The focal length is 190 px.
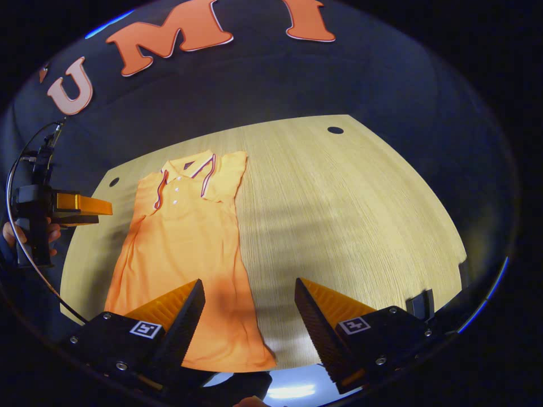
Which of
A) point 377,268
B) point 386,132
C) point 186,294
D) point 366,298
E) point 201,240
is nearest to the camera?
point 186,294

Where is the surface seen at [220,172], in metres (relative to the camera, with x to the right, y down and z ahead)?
(-0.119, -0.084, 0.412)

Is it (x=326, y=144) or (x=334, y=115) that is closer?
(x=326, y=144)

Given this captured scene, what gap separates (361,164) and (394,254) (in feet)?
0.831

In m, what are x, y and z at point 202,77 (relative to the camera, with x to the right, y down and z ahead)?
(-0.184, -0.434, 0.388)

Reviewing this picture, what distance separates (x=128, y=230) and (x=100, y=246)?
0.379 feet

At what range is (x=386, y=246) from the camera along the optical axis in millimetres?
260

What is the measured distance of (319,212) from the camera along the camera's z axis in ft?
1.057

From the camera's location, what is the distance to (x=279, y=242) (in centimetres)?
29.1

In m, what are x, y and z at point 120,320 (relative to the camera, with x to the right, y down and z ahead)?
(-0.075, 0.070, 0.048)

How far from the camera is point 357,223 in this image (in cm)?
29.8

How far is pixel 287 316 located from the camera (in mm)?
208

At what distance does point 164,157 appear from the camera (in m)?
0.536

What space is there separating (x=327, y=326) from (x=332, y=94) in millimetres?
702

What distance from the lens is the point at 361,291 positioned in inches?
8.62

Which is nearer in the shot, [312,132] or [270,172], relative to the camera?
[270,172]

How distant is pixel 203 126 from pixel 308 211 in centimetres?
50.6

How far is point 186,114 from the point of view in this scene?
1.634ft

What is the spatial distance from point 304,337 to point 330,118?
711 millimetres

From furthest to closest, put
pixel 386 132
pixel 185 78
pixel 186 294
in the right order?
pixel 386 132 > pixel 185 78 > pixel 186 294

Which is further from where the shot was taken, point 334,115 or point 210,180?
point 334,115

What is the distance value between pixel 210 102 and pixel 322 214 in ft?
1.682

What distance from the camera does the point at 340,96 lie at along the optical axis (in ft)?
1.696
